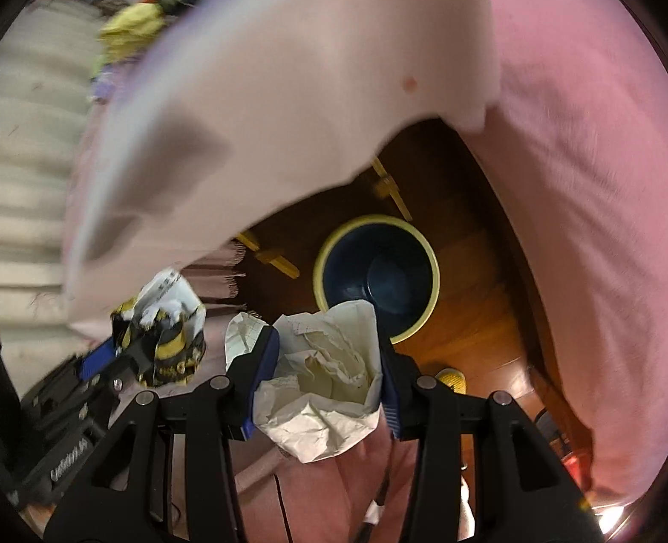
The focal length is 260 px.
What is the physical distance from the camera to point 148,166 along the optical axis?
0.117 metres

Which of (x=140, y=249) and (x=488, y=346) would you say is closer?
(x=140, y=249)

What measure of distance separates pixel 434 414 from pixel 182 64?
193mm

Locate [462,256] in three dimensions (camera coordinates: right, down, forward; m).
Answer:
(0.330, -0.036, 0.620)

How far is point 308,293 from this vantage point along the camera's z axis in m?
0.818

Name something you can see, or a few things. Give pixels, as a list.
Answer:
- wrapper (165,330)

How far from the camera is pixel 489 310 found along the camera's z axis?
59.2 cm

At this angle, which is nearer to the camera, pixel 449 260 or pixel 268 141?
pixel 268 141

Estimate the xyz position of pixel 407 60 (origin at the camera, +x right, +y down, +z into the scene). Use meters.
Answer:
(0.041, -0.115, 0.106)

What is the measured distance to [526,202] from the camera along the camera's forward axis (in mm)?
205

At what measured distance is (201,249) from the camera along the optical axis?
0.225 meters

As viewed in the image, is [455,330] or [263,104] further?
[455,330]

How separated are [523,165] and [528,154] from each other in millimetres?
15

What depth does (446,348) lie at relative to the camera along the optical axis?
63.7 centimetres

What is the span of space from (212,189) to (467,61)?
18.9 cm

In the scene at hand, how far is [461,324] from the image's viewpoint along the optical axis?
2.042 feet

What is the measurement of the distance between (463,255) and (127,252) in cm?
67.7

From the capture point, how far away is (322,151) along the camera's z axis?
0.538 ft
